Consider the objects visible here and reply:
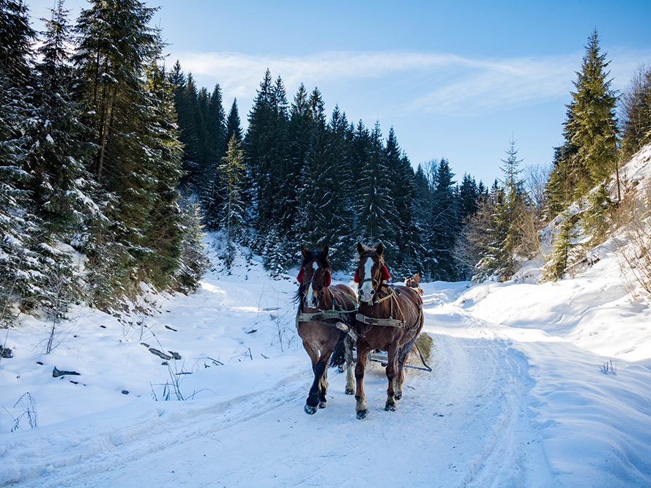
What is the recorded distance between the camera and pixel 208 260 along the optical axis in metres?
23.5

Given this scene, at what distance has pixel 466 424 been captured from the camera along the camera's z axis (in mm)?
4501

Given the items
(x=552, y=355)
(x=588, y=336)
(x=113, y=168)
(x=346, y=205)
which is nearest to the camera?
(x=552, y=355)

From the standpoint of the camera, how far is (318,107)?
5170cm

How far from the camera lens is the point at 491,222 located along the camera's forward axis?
29.7 meters

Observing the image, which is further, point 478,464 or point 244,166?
point 244,166

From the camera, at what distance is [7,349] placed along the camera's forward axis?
5.70m

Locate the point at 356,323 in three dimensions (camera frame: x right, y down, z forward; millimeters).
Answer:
(471, 1205, 5049)

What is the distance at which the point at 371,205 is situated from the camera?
32.9m

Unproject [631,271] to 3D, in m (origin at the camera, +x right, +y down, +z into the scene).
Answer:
(10.37, 0.91, 11.55)

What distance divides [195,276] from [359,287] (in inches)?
621

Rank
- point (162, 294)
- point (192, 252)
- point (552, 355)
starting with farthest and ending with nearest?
point (192, 252), point (162, 294), point (552, 355)

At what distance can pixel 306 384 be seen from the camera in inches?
238

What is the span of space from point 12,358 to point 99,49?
10708mm

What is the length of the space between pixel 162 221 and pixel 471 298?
1986 cm

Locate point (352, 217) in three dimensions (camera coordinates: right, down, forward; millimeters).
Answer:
(2926, -2901, 36486)

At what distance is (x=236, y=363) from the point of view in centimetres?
689

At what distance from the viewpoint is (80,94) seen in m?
11.3

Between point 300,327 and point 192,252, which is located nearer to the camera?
point 300,327

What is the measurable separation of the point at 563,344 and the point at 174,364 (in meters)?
9.96

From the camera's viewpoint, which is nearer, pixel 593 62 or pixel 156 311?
pixel 156 311

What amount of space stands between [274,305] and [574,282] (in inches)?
611

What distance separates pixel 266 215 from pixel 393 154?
18274 mm
